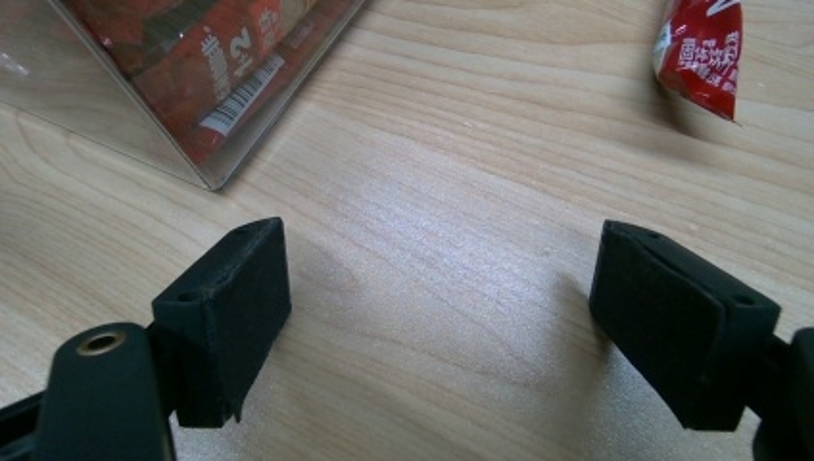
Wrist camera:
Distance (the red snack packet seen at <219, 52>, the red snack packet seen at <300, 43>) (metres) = 0.033
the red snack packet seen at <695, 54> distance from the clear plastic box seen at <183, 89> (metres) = 0.136
